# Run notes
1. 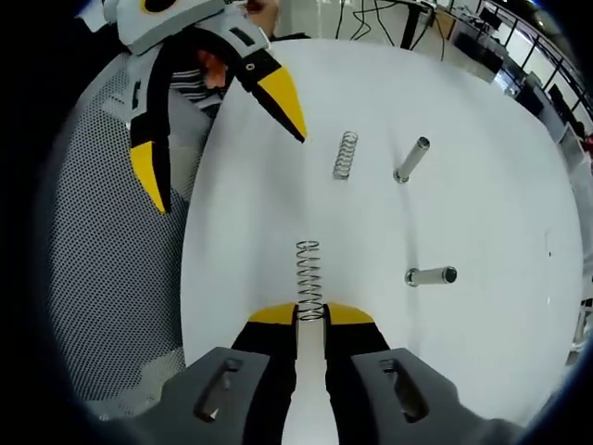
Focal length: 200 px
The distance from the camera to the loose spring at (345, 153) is seven inches.
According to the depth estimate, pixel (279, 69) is four inches from the camera.
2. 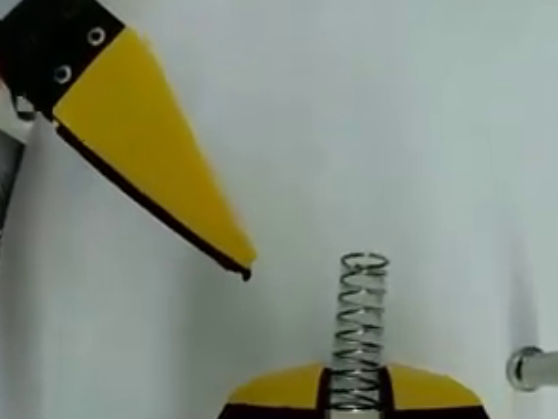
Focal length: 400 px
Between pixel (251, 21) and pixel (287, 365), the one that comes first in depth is pixel (287, 365).
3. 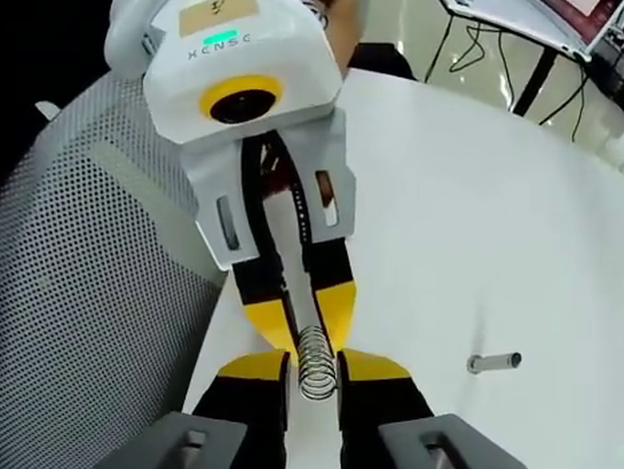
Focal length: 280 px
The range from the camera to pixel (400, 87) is fourteen inches.
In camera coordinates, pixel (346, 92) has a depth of thirteen inches.
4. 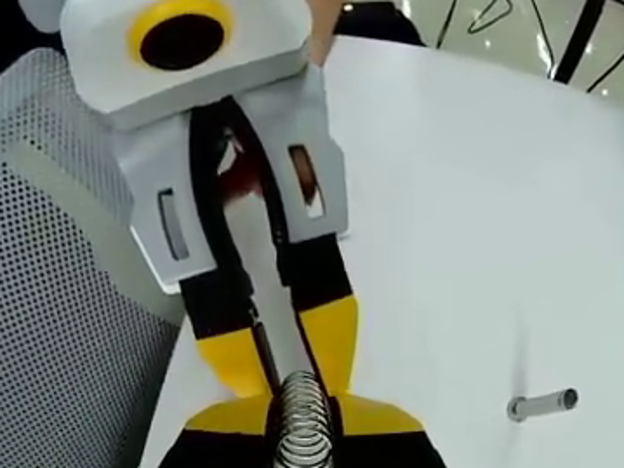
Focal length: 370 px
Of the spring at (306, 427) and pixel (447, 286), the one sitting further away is pixel (447, 286).
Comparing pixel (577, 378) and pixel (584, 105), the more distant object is pixel (584, 105).
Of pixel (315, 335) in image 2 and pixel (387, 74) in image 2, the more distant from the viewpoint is pixel (387, 74) in image 2.
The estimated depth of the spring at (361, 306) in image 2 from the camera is five inches.
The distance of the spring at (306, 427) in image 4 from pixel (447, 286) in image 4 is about six inches.
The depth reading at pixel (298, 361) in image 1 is five inches.
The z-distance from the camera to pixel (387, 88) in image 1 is nine inches.
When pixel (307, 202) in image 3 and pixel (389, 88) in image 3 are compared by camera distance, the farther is pixel (389, 88) in image 3.
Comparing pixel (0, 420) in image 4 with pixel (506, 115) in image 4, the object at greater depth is pixel (506, 115) in image 4.
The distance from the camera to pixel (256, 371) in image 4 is five inches.
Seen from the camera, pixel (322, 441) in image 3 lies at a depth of seven inches.
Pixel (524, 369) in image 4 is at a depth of eight inches.
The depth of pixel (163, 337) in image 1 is six inches.
